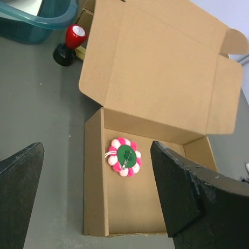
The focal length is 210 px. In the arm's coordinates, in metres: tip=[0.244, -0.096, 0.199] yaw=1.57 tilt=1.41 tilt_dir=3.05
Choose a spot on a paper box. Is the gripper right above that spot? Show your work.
Paper box: at (157, 93)
Spot straight below the gripper: (33, 192)
Gap right in the picture ≈ 0.177 m
Gap up in the picture ≈ 0.174 m
Picture right, in the arm's axes = (cos(yaw), sin(yaw)) = (cos(1.57), sin(1.57)) = (0.001, 1.000)
Picture up, in the arm's axes = (-sin(yaw), cos(yaw)) = (-1.000, 0.001)
Move = gap right * picture right + gap up * picture up = 0.177 * (0.001, 1.000) + 0.174 * (-1.000, 0.001) = (-0.174, 0.177) m
Target = tip + move = (0.244, -0.096) + (-0.174, 0.177) = (0.070, 0.081) m
Distance to move = sqrt((-0.174)^2 + 0.177^2) = 0.248 m
Lined up (within 0.02 m)? 0.248 >= 0.02, so no
